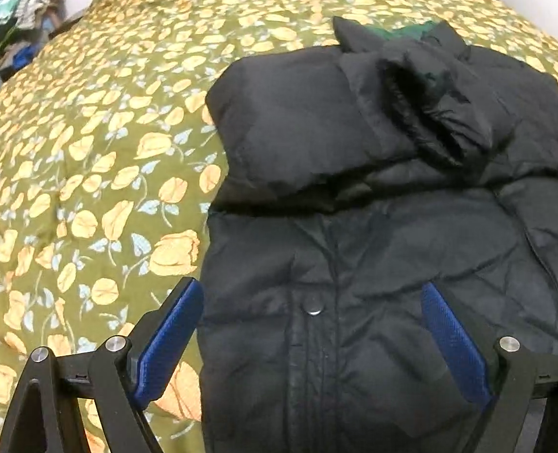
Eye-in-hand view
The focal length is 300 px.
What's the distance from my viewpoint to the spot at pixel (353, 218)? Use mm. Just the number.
227
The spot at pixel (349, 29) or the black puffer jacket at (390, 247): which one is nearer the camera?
black puffer jacket at (390, 247)
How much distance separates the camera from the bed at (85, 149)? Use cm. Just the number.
35.2
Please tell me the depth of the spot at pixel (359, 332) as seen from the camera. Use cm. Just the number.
16.6
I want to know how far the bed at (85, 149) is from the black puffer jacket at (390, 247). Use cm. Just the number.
40.3
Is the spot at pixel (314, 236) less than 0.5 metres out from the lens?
yes
